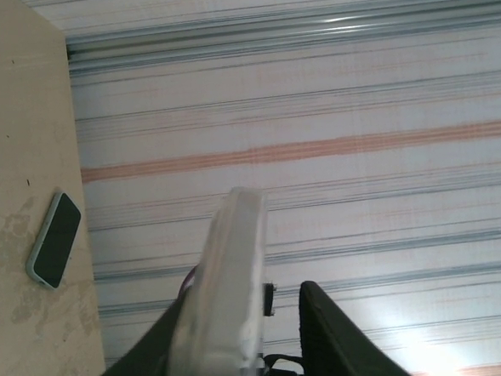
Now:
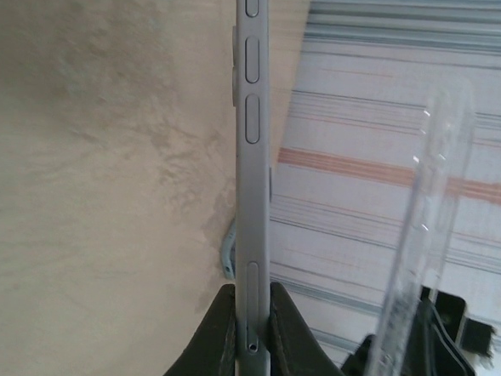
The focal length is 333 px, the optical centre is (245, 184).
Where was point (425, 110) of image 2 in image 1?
[188, 109]
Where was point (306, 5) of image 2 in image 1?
[63, 49]
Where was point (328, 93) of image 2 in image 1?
[113, 114]
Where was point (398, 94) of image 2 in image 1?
[166, 102]
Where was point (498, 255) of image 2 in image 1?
[267, 198]
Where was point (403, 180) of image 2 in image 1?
[190, 166]
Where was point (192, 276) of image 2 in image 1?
out of view
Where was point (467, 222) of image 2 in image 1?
[241, 182]
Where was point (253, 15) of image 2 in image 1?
out of view
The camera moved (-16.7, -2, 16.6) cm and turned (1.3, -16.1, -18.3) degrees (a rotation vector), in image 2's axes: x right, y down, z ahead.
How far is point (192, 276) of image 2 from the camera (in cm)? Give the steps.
In image 1: out of view, so can't triangulate
Estimated depth ≈ 30.6 cm
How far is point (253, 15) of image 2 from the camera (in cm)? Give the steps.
In image 1: out of view, so can't triangulate
Estimated depth ≈ 7.9 cm
